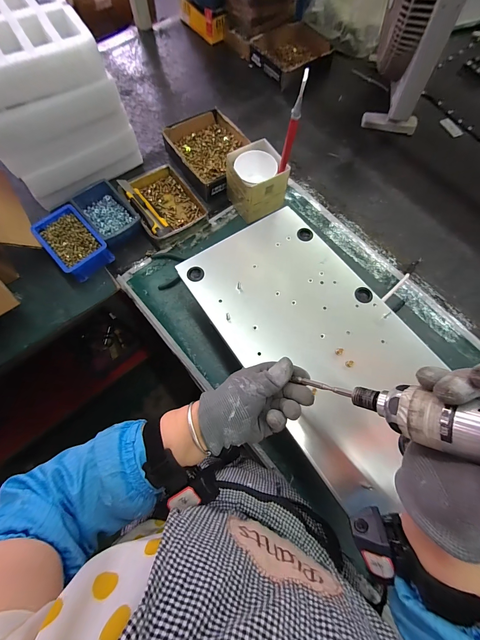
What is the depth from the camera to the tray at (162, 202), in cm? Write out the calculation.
Edge pixels: (145, 172), (185, 237)
Actual size across the line of sight ≈ 18.0 cm
Apparent size = √((185 − 145)² + (237 − 172)²) = 76 px
Focal length ≈ 270 px
Distance from the camera = focal length × actual size / apparent size = 270 × 18.0 / 76 = 63.9 cm
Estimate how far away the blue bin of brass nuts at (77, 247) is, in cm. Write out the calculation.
Edge pixels: (49, 214), (96, 271)
Actual size across the line of sight ≈ 16.3 cm
Apparent size = √((96 − 49)² + (271 − 214)²) = 74 px
Distance from the camera = focal length × actual size / apparent size = 270 × 16.3 / 74 = 59.5 cm
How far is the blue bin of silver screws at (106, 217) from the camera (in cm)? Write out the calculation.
Edge pixels: (87, 188), (130, 237)
Actual size across the line of sight ≈ 15.2 cm
Apparent size = √((130 − 87)² + (237 − 188)²) = 65 px
Distance from the camera = focal length × actual size / apparent size = 270 × 15.2 / 65 = 63.1 cm
